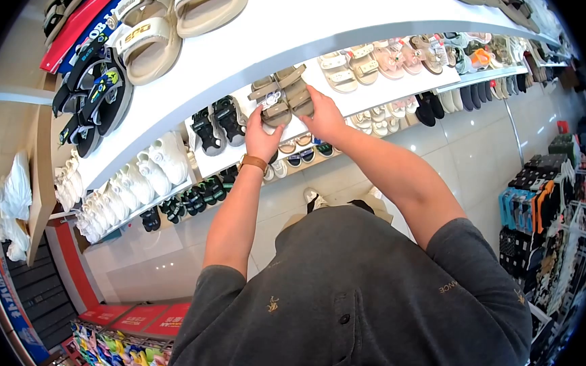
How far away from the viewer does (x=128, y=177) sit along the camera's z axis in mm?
557

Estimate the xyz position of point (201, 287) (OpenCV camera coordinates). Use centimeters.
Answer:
(-14.2, 16.2, 27.0)

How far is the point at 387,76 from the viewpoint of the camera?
52.8 cm

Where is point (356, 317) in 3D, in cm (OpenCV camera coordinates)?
(6.4, 13.3, 16.8)

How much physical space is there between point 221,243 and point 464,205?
1988mm

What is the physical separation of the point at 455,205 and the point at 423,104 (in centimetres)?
106.6

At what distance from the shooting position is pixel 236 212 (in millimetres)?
388

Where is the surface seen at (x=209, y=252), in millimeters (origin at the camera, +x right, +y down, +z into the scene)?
(-154, 128, 346)

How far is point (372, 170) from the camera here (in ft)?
1.147

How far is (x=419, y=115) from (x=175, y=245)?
2.188 m

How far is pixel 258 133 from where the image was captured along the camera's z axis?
0.480 meters

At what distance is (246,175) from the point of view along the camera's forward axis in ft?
1.450

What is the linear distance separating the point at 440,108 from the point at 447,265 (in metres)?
1.218

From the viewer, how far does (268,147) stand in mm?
484

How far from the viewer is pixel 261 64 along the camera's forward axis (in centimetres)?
16.8

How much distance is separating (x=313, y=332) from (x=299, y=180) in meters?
1.382

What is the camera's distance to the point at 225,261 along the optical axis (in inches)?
13.10

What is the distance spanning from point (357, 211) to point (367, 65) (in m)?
0.409
